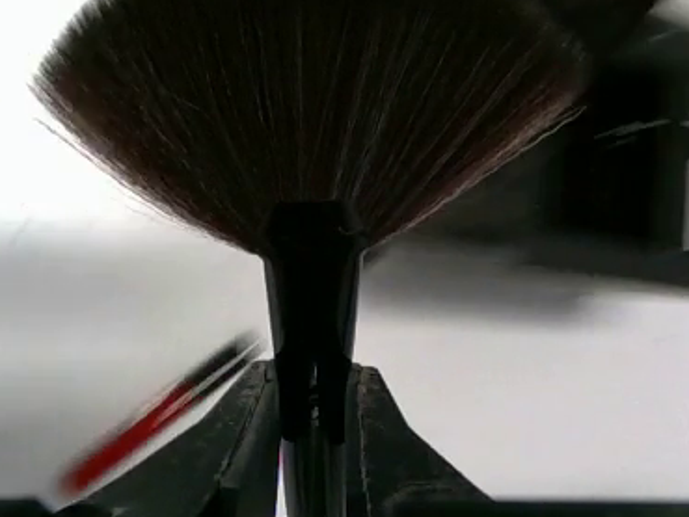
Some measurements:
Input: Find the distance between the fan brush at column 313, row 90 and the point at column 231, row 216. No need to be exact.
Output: 1 inch
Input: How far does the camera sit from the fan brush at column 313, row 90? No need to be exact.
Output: 4 inches
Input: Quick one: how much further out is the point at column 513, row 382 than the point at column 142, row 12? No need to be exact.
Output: 13 inches
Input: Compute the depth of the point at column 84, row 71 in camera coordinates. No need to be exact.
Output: 4 inches
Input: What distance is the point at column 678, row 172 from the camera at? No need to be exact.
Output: 12 inches
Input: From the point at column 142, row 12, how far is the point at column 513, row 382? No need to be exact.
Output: 15 inches
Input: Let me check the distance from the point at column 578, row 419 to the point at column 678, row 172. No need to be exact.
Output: 8 inches
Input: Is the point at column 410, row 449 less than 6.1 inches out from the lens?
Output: yes
